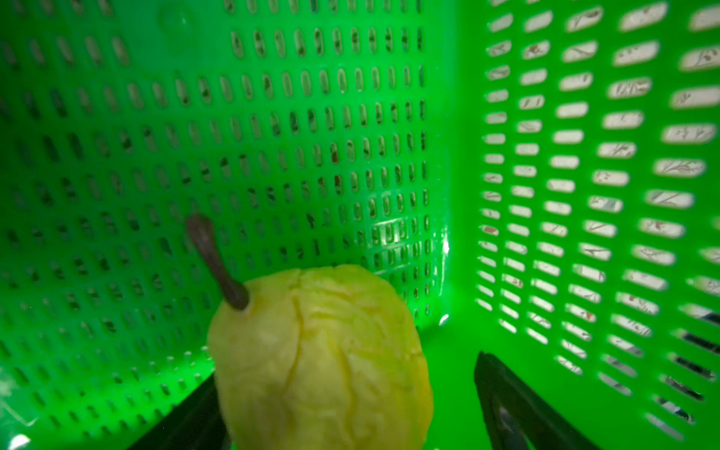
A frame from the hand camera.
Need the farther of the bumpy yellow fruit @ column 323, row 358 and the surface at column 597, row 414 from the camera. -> surface at column 597, row 414
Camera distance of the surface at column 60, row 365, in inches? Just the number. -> 4
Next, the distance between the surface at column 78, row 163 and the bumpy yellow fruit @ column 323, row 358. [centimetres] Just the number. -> 9
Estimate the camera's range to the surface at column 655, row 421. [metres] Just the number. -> 0.08
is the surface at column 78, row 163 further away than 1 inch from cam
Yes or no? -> yes
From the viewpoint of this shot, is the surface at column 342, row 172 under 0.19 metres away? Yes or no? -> yes
